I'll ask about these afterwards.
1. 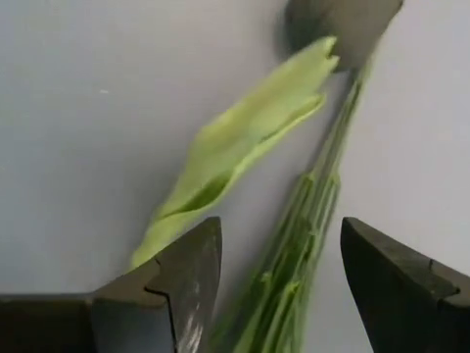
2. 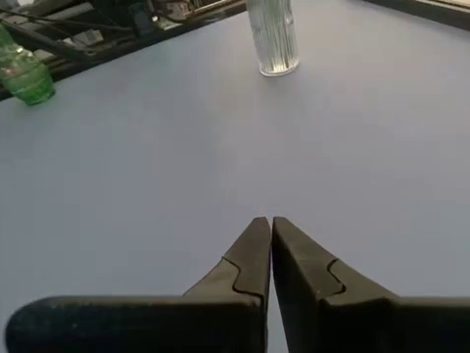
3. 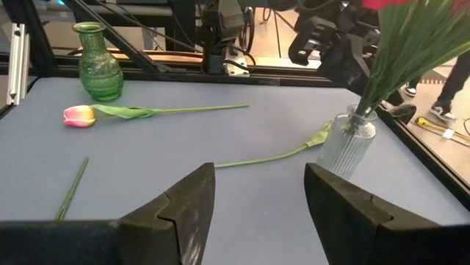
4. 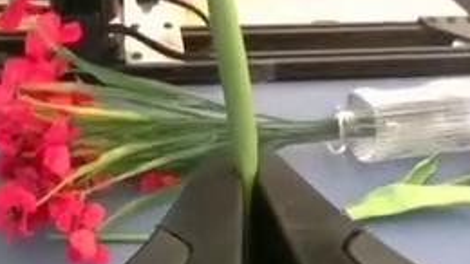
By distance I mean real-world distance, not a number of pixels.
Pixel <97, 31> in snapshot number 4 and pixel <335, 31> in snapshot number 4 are two hundred twenty-seven millimetres apart.
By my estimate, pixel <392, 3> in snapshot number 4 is six hundred fifty-nine millimetres from the camera.
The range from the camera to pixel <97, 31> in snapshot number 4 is four hundred fifty-four millimetres.
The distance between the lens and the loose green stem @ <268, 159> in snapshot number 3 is three hundred eighty-six millimetres.
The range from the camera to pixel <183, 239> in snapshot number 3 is sixty-six millimetres.
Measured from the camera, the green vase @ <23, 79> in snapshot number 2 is five hundred twenty-nine millimetres away.
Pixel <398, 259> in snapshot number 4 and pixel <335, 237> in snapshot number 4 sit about eight millimetres from each other.
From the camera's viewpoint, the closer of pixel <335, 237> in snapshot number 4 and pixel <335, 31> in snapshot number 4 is pixel <335, 237> in snapshot number 4.
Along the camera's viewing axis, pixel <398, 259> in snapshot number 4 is seventy millimetres out.
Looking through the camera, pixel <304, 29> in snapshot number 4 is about five hundred fifty-four millimetres away.
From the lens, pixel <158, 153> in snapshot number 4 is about three hundred sixty-nine millimetres away.
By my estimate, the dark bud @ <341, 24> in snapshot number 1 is one hundred fifteen millimetres from the camera.
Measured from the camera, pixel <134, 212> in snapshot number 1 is one hundred thirty-four millimetres away.
